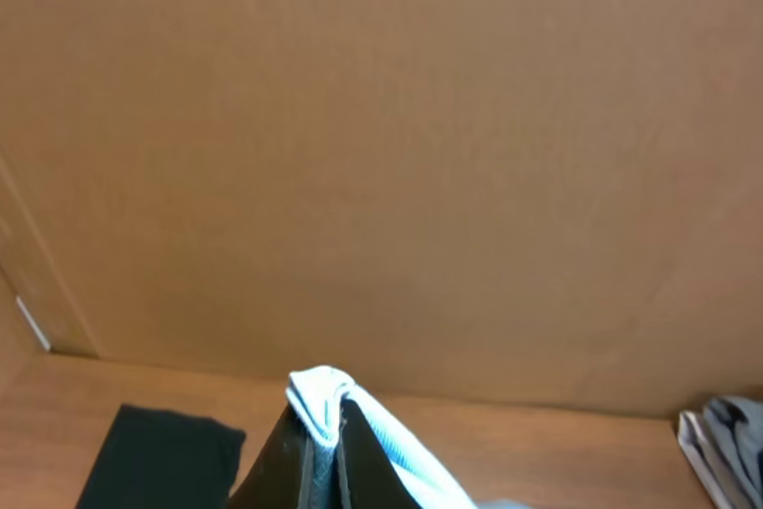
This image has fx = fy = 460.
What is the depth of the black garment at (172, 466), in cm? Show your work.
Real size ≈ 19.9 cm
Edge pixels: (99, 456), (235, 475)
Size in the image = √((235 − 99)² + (475 − 456)²) = 137 px
Depth = focal length × real size ÷ size in the image = 460 × 19.9 ÷ 137 = 66.8 cm
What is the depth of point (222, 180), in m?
0.506
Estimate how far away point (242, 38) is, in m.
0.402
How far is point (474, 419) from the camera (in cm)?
74.9
